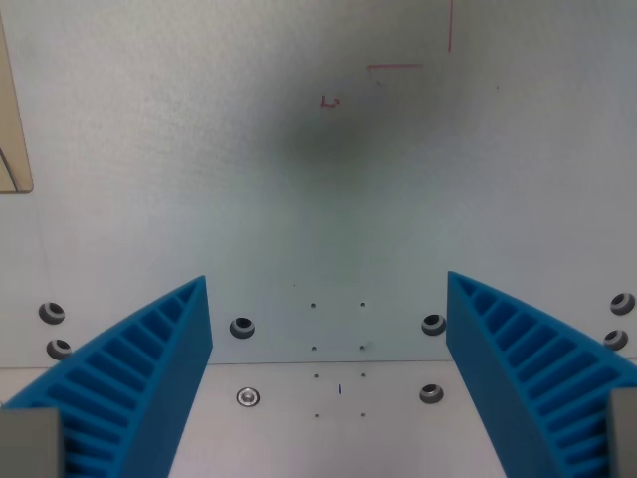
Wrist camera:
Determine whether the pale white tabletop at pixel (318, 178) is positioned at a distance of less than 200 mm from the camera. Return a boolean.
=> False
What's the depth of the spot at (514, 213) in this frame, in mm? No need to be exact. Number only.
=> 411
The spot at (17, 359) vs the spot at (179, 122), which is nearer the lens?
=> spot at (179, 122)
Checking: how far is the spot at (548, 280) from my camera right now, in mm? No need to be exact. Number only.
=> 432
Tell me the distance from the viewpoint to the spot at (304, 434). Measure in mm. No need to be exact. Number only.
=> 480
